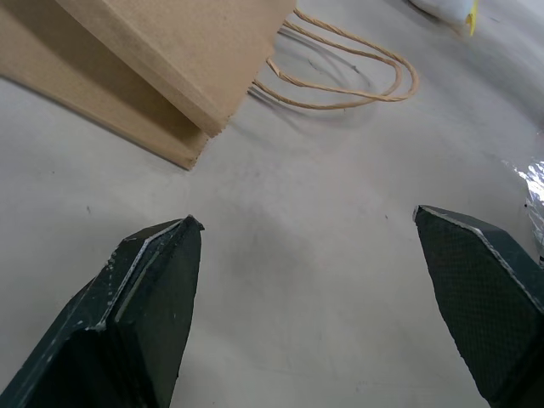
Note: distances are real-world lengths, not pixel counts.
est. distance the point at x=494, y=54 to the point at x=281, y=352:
14.0 in
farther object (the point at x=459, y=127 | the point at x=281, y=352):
The point at x=459, y=127
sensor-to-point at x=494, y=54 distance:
12.8 in
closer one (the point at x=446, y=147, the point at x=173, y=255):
The point at x=173, y=255
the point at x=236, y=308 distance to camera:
4.6 in
